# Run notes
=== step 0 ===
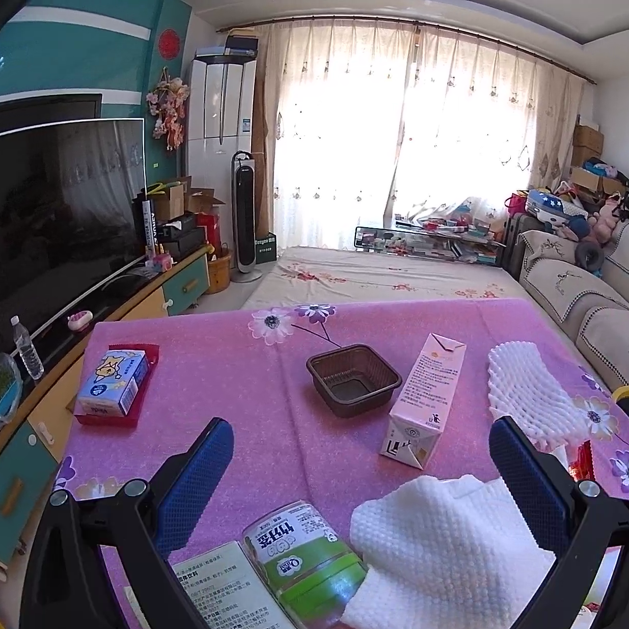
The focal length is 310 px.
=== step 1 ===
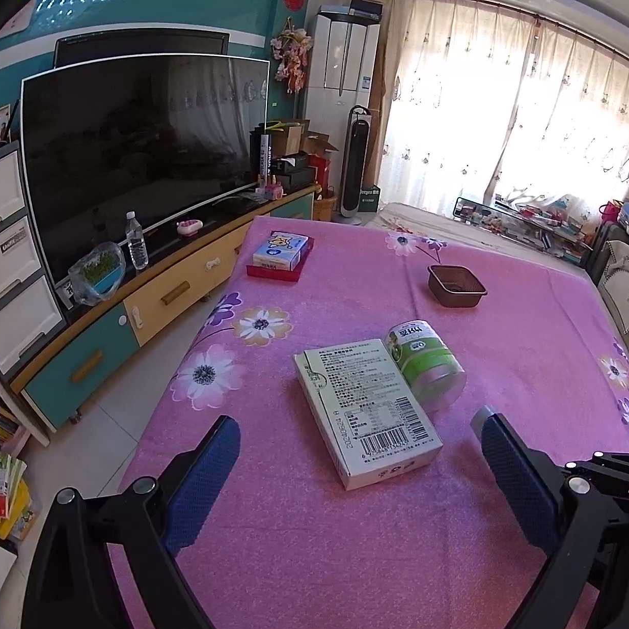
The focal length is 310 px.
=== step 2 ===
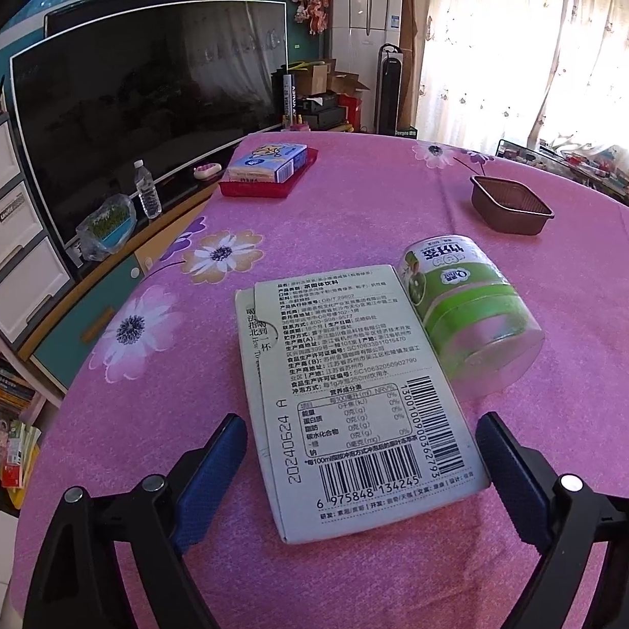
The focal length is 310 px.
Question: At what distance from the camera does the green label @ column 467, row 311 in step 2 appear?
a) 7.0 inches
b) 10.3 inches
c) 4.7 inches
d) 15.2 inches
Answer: c)

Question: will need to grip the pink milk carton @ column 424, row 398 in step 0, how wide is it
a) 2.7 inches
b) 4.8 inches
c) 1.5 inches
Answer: c)

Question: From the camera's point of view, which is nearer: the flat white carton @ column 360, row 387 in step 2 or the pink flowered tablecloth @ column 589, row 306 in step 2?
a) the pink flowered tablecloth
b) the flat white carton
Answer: b)

